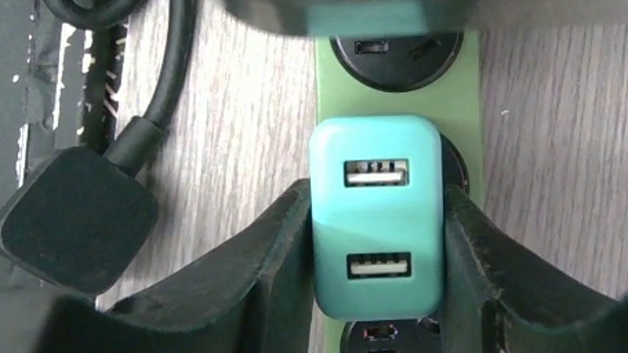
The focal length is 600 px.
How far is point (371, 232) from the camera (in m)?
0.115
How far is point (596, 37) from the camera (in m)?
0.194
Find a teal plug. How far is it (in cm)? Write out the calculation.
Pixel: (374, 150)
Edge pixels: (376, 116), (376, 319)
Span in pixels = 319 - 116 = 203 px
Real span ≈ 4.0 cm
Depth = focal length * real span / span in pixels = 600 * 4.0 / 203 = 11.8 cm
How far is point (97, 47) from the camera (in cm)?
19.1
